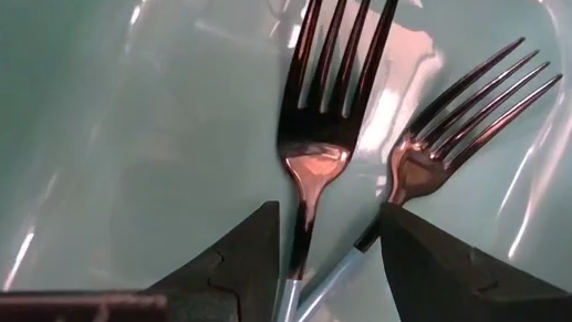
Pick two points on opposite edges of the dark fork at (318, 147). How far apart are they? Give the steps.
Real span ≈ 2.4 cm
Edges: (277, 136), (350, 157)
Span in pixels = √((350 - 277)² + (157 - 136)²) = 76 px
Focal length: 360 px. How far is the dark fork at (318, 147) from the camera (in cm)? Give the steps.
Distance from the camera = focal length × real span / span in pixels = 360 × 2.4 / 76 = 11.4 cm
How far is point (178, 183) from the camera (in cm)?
10.9
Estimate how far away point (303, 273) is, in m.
0.115
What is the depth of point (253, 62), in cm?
10.9
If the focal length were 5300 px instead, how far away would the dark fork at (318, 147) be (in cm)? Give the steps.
Distance from the camera = focal length × real span / span in pixels = 5300 × 2.4 / 76 = 167.4 cm
